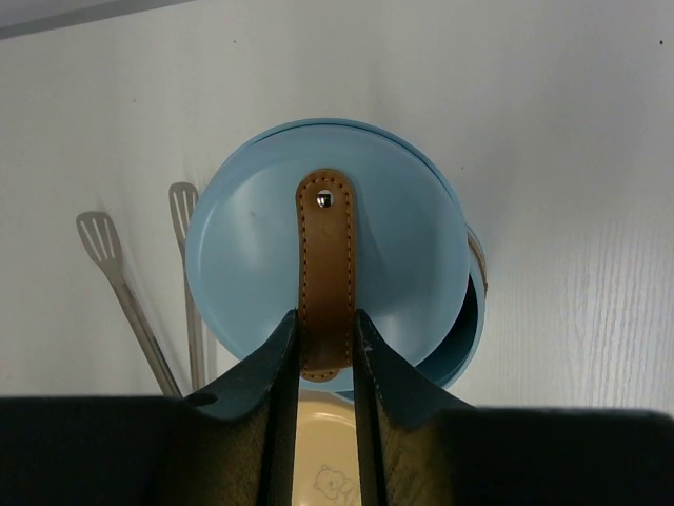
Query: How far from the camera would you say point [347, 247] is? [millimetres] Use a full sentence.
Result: Along the camera's viewing axis, point [347, 247] is 135 mm out.
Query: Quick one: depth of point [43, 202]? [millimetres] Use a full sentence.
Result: The estimated depth of point [43, 202] from the camera is 499 mm.
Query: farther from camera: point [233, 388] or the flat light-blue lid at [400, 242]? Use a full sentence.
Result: Between point [233, 388] and the flat light-blue lid at [400, 242], the greater distance from the camera belongs to the flat light-blue lid at [400, 242].
